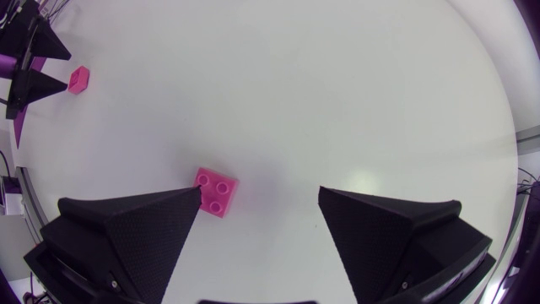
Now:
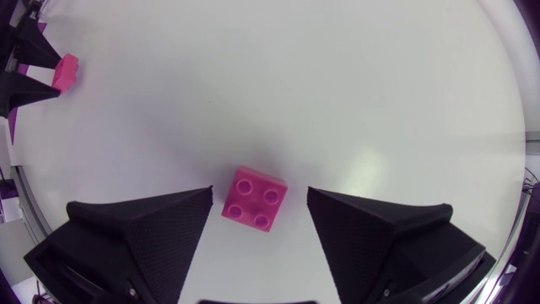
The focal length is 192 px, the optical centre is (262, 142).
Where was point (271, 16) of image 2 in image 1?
[236, 51]
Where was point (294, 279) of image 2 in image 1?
[254, 271]
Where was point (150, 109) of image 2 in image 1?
[144, 124]
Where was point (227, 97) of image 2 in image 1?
[199, 116]
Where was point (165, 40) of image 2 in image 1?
[157, 71]
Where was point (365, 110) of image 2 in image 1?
[311, 123]
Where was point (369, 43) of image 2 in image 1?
[318, 66]
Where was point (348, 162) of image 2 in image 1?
[295, 167]
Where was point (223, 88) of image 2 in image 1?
[196, 109]
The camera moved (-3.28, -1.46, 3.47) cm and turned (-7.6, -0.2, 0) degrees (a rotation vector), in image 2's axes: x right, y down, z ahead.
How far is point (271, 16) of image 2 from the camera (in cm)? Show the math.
In image 1: (236, 51)
Lens distortion: too large to triangulate
Estimated depth ≈ 12.9 cm
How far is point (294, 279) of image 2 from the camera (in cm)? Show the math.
In image 1: (254, 271)
Lens distortion: too large to triangulate
Estimated depth ≈ 12.5 cm
